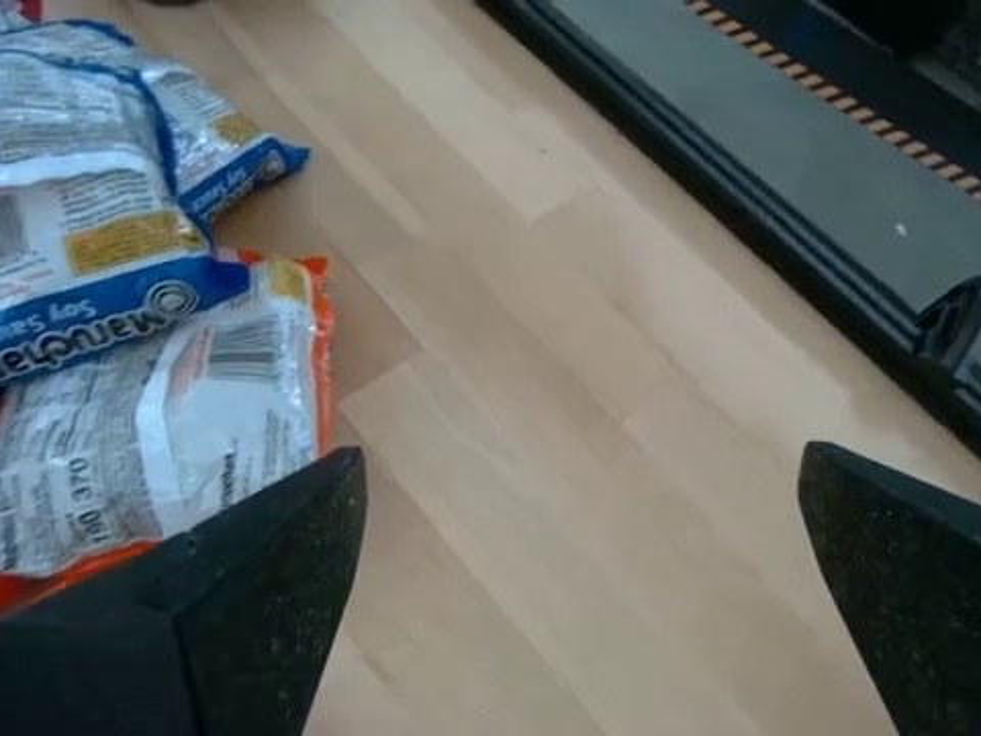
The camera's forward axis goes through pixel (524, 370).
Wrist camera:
**Question:** From the spot where the gripper fingertips meet, where is the orange-and-white packet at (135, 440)? I want three numbers in cm, along the camera axes x right, y down, z forward.
**Answer:** (-12.4, 0.4, 8.3)

